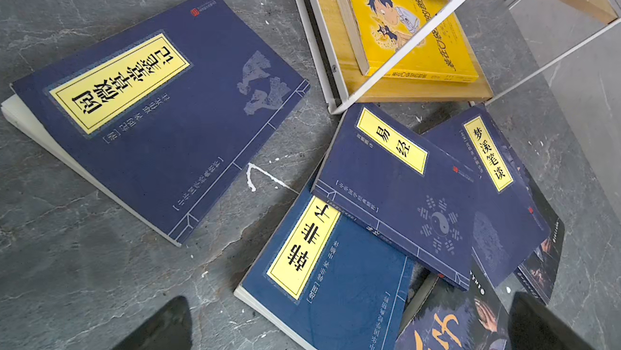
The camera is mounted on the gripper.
If this photo were rotated 90 degrees clockwise, would the top navy book near (395, 199) be above or below the lone navy book near (173, 140)? Below.
If some code reports x(the lone navy book near (173, 140)) < x(the top navy book near (395, 199)) for this photo, which way across the image, left or right, does its x-axis run? Right.
